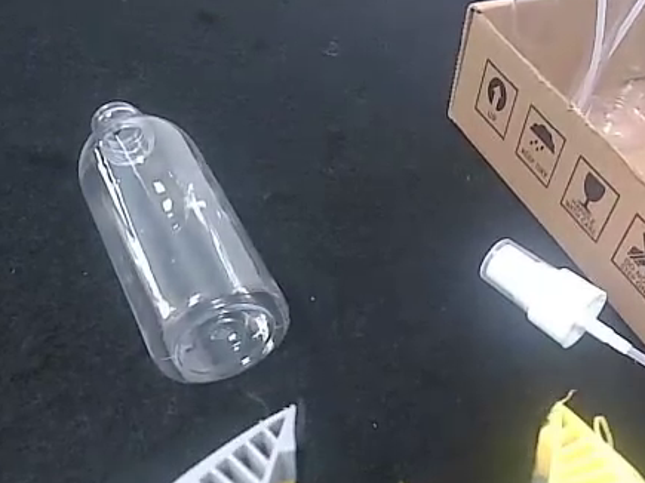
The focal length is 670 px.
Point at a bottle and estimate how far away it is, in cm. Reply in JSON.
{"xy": [206, 301], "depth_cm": 19.2}
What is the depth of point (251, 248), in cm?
21.2
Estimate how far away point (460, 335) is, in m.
0.239
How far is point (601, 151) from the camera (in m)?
0.232
